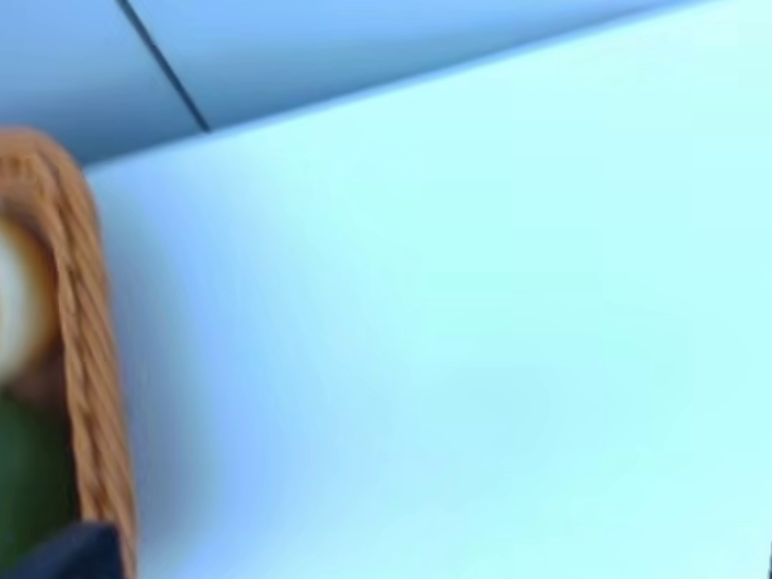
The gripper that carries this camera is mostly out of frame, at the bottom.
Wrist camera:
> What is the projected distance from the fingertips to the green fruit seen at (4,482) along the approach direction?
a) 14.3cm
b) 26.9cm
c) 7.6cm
a
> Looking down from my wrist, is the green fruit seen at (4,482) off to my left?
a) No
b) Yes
b
